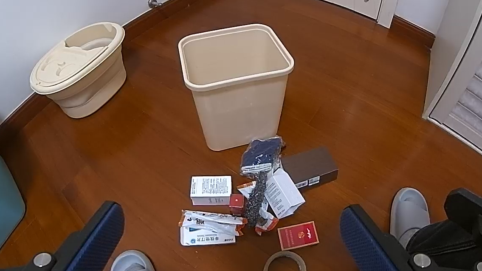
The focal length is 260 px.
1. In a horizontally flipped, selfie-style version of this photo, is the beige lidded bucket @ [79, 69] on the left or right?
Right.
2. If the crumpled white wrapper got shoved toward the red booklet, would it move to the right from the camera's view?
Yes.
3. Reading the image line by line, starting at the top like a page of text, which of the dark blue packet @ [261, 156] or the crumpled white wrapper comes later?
The crumpled white wrapper.
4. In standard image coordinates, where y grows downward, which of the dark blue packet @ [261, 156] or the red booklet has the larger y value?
The red booklet.
